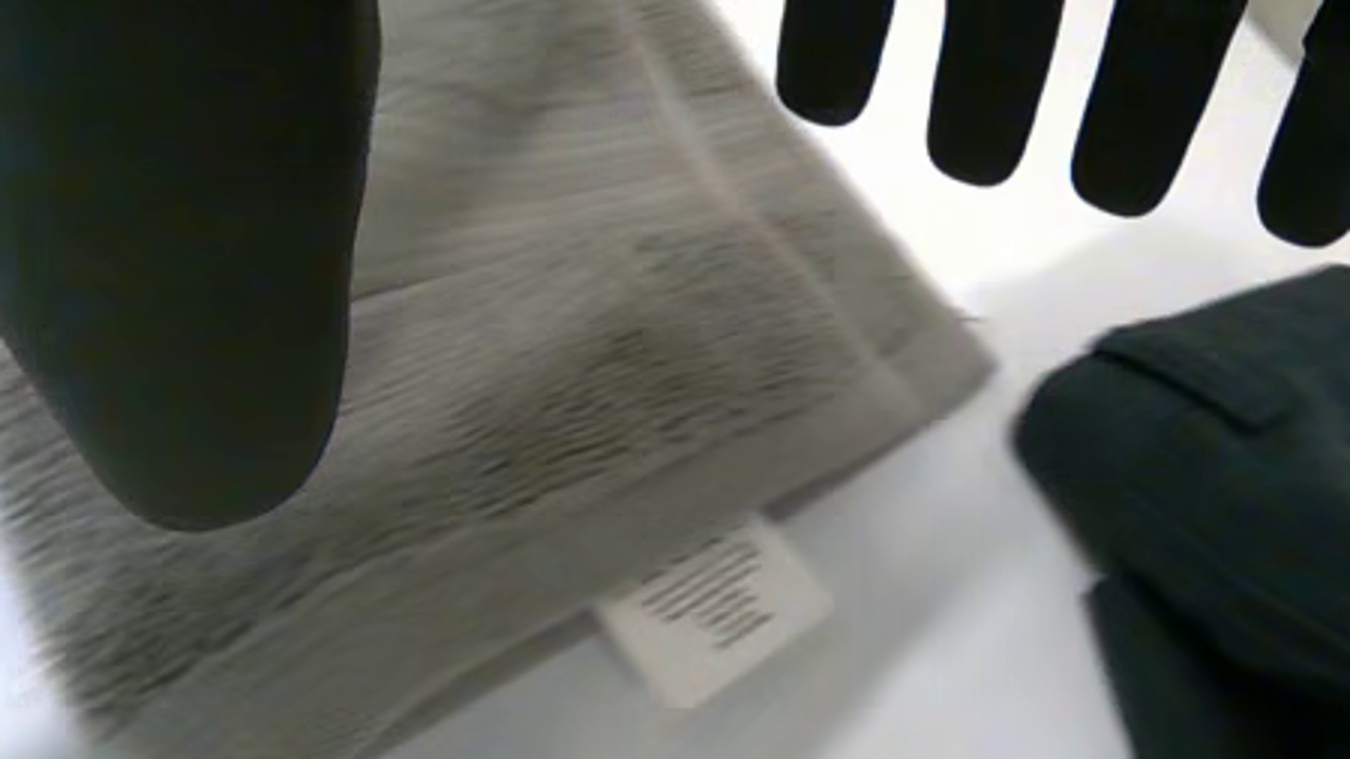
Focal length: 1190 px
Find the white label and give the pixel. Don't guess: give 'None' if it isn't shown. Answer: x=718, y=607
